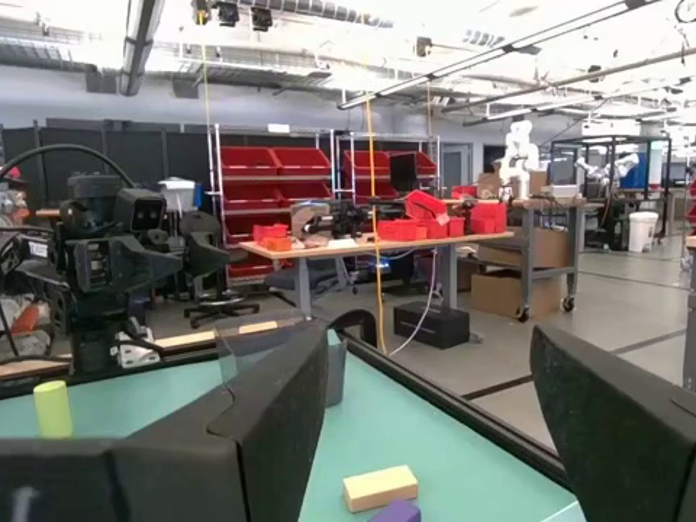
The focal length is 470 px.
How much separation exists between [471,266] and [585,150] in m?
2.580

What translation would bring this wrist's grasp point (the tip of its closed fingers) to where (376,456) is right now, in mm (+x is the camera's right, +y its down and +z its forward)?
(10, 176, 357)

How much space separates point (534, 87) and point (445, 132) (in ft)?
3.619

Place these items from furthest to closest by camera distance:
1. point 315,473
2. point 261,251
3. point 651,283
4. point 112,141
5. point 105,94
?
point 105,94 > point 651,283 > point 112,141 > point 261,251 > point 315,473

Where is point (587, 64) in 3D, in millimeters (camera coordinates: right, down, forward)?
(2706, -2216, 5062)

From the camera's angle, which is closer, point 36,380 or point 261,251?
point 36,380

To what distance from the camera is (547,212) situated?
356.0cm

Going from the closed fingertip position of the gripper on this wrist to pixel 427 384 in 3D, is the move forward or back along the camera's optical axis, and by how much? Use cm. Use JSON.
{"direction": "forward", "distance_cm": 47.9}

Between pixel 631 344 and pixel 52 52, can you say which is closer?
pixel 631 344

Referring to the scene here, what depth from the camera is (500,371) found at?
265.2 cm

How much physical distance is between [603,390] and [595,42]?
5.781 meters

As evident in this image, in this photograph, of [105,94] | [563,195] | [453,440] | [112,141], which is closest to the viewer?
[453,440]

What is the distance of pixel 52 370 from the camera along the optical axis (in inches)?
27.48

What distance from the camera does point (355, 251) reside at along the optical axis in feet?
8.637

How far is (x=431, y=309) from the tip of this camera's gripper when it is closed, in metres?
3.236

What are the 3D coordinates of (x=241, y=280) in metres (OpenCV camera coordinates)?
(-0.927, 0.173, 4.196)

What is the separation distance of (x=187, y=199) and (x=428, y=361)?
7.949 ft

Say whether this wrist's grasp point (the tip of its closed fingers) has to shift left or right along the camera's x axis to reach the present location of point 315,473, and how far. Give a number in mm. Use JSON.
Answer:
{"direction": "left", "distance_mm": 49}

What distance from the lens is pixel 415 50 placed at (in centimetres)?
484.7

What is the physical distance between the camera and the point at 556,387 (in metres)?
0.089

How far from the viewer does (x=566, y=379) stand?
0.279 ft

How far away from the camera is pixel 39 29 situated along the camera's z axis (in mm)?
4182

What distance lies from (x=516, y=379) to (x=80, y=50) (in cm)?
471.5

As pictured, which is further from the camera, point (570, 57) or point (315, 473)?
point (570, 57)

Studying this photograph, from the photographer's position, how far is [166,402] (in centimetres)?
60.6

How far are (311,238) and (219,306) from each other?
1.601m

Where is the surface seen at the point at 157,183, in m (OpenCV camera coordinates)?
(-1.642, -0.672, 4.176)
